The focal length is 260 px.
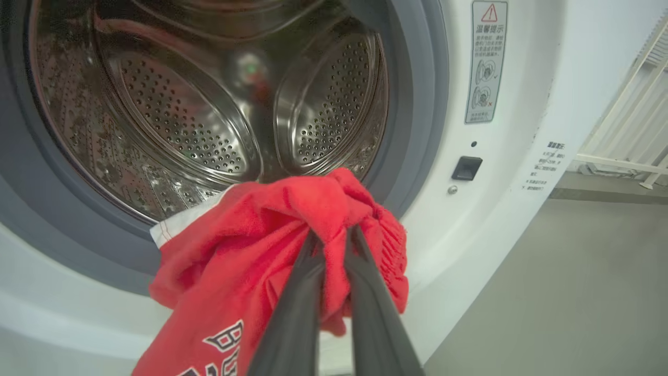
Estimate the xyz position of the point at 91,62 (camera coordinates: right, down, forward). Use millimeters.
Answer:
(-389, -222, 379)

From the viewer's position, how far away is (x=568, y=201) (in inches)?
55.76

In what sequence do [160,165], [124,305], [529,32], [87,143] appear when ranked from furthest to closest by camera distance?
1. [160,165]
2. [87,143]
3. [124,305]
4. [529,32]

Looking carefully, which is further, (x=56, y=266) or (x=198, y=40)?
(x=198, y=40)

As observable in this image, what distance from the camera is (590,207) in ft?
4.621

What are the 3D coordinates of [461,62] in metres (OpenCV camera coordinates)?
(0.088, -0.096, 0.172)

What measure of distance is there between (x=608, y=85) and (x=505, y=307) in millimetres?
726

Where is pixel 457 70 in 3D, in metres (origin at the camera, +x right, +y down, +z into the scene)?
(0.086, -0.092, 0.175)

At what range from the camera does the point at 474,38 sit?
0.165m

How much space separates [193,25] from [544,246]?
134.8 cm

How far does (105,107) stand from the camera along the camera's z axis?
41.0 cm

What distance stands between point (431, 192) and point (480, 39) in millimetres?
122

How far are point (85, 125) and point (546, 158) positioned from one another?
0.588 m

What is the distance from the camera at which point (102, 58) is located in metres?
0.398

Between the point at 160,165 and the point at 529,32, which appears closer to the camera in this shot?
the point at 529,32

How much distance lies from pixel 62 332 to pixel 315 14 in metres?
0.515

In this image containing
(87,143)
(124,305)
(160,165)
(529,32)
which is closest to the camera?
(529,32)

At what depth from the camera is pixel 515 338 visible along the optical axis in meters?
0.639

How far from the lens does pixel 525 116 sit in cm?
19.5

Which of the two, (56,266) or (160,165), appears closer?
(56,266)

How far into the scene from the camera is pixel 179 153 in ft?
1.725

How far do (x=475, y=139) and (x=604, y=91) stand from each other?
10.3 centimetres

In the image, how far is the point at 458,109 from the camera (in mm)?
192
